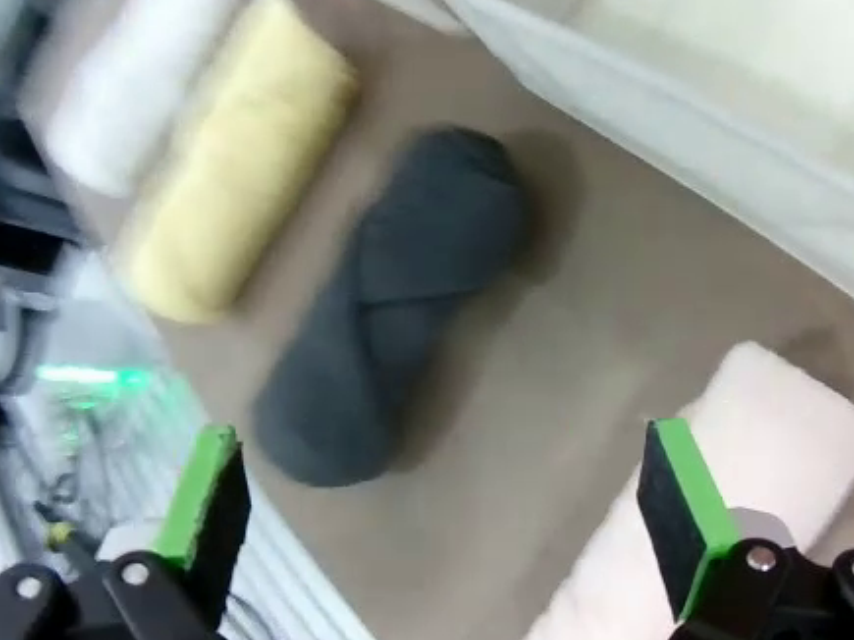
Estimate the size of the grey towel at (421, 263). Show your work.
Real size ~ 20.8 cm
Edge pixels: (293, 478), (495, 141)
Size in the image = sqrt((495 - 293)**2 + (478 - 141)**2) = 393 px
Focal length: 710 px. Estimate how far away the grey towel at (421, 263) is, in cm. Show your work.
Depth = focal length * real size / size in the image = 710 * 20.8 / 393 = 37.6 cm
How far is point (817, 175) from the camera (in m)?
0.200
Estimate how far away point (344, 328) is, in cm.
35.0
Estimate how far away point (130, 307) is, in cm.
79.8
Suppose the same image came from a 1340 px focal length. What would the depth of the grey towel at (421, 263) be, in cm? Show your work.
Depth = focal length * real size / size in the image = 1340 * 20.8 / 393 = 70.9 cm
